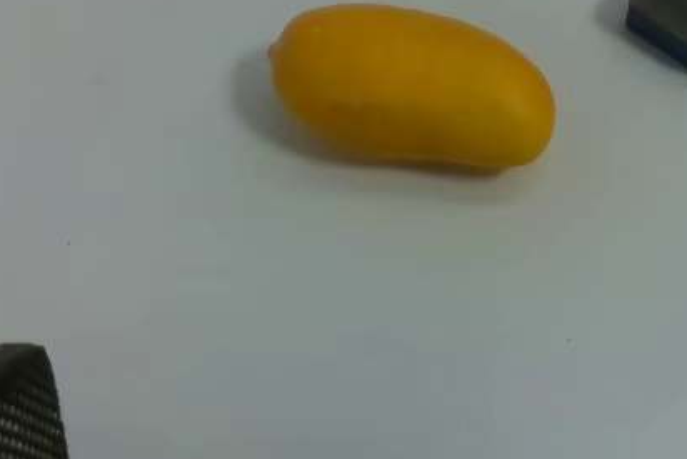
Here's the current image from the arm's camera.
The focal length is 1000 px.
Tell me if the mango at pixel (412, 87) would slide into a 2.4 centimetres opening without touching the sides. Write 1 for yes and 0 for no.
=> 0
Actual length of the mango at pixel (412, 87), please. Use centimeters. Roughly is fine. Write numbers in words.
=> Nine centimetres.
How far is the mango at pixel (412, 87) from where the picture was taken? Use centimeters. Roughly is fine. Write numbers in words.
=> Twenty-nine centimetres.
